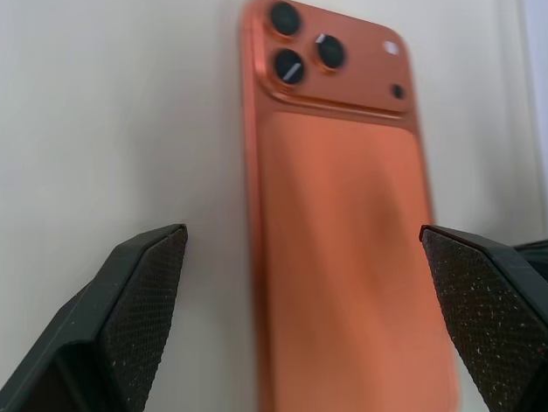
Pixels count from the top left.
Is the surface at (486, 219) further back in the scene than the phone @ (343, 222)? Reply YES or NO.
Answer:
YES
How do the surface at (340, 73) and the surface at (260, 324) compare, which is closer to the camera?
Answer:
the surface at (260, 324)
Checking: how far is the surface at (74, 74) from my camera right now? Use centimeters.
Answer:
approx. 9.2cm
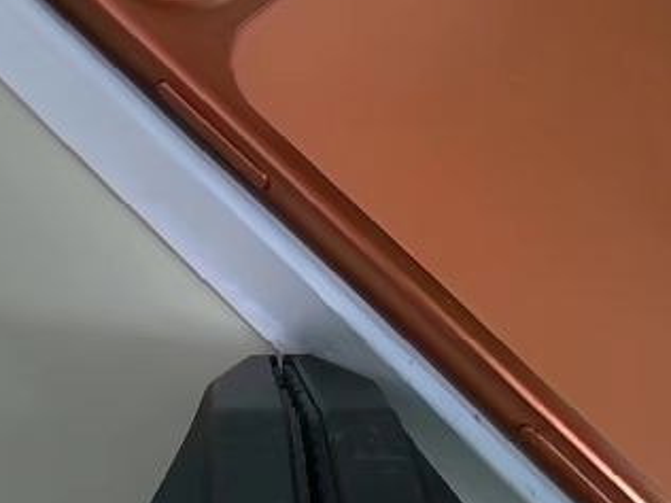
Checking: how far is the surface at (650, 266) from my camera right now? Use centimeters.
Answer:
approx. 9.9cm
